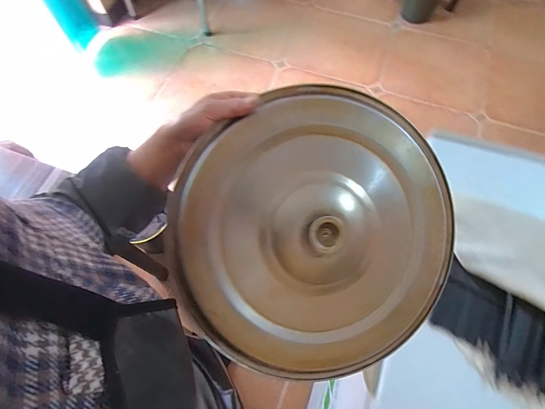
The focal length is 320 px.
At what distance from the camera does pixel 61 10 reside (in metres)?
1.912

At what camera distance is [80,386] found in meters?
0.215

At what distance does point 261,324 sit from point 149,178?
0.234m

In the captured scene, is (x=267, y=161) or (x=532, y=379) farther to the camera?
(x=532, y=379)

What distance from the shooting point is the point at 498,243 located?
54.0 centimetres

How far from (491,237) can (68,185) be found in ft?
2.128

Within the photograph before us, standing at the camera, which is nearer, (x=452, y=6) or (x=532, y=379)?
(x=532, y=379)

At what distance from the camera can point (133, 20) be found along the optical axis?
224.0 cm

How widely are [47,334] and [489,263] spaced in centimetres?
59.3

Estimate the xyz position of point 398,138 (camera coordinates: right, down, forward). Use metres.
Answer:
(0.169, -0.088, 0.421)

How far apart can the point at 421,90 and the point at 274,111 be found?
2.022m

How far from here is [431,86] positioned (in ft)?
6.551

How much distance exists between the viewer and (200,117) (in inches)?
14.84

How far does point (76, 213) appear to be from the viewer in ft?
1.207

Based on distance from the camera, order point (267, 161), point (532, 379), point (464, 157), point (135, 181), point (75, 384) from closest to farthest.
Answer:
point (75, 384) < point (267, 161) < point (135, 181) < point (532, 379) < point (464, 157)

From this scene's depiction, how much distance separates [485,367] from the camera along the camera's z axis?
49.2 centimetres

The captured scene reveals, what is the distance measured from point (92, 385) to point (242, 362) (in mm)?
199

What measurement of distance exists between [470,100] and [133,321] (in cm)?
221.5

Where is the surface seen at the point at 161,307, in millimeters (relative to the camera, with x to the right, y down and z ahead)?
(-101, 94, 302)

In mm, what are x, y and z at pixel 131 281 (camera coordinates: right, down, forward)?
(-134, 73, 314)

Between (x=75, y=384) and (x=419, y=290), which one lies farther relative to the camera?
(x=419, y=290)

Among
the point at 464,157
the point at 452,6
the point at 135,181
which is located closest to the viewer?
the point at 135,181

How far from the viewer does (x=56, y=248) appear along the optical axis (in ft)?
0.903
